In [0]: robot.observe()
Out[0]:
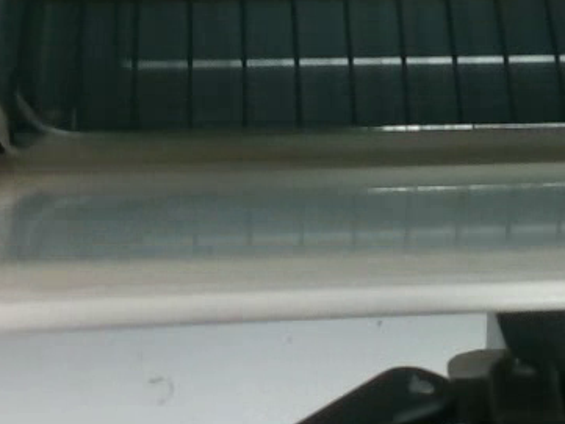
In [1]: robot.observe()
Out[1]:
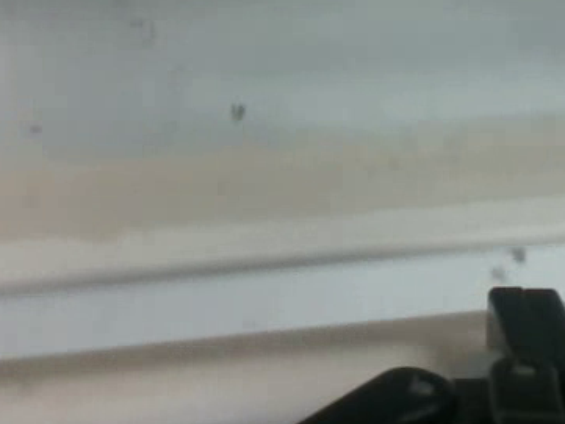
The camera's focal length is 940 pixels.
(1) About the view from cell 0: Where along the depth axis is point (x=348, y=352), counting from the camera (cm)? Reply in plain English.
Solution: The depth of point (x=348, y=352) is 40.3 cm.
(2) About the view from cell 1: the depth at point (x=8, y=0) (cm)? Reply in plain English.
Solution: Point (x=8, y=0) lies at roughly 37.1 cm from the camera.
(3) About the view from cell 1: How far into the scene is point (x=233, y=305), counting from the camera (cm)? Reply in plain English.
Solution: The depth of point (x=233, y=305) is 34.8 cm.
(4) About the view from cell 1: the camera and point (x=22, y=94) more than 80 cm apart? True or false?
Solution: false
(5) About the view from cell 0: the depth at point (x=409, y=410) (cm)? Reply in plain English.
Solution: Point (x=409, y=410) lies at roughly 12.6 cm from the camera.
